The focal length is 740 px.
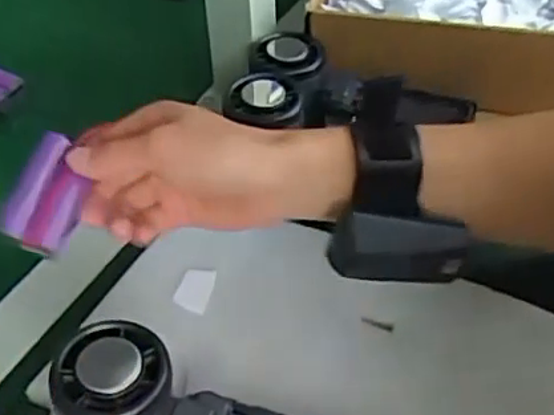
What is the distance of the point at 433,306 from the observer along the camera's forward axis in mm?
424

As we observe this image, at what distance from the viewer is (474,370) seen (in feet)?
1.318

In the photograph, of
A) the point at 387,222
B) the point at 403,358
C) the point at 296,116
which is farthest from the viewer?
the point at 296,116

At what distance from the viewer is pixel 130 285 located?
42.6 centimetres

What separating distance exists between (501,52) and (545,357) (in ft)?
0.732

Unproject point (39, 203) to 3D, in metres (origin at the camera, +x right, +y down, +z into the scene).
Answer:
(-0.130, -0.002, 0.399)

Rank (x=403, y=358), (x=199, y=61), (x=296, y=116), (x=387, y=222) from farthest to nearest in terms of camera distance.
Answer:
(x=199, y=61) → (x=296, y=116) → (x=403, y=358) → (x=387, y=222)

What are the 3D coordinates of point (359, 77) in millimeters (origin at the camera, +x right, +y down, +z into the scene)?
(60, -95, 547)

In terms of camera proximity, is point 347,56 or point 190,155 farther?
point 347,56

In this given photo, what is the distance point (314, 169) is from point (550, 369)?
6.37 inches

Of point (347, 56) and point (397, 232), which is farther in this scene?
point (347, 56)

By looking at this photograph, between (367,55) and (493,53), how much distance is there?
87 millimetres

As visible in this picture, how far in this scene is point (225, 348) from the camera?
16.39 inches

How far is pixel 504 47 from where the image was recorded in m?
0.521

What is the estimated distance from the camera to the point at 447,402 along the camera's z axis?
390mm

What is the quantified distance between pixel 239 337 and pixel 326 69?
21.6 cm

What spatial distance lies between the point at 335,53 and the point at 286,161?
18.3cm

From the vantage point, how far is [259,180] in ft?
1.258

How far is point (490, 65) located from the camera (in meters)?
0.540

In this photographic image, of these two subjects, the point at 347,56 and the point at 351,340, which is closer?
the point at 351,340

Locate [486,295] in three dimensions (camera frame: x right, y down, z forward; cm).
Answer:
(11.8, 4.9, 43.1)

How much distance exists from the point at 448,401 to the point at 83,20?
611 millimetres

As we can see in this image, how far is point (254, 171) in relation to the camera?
38.2 cm
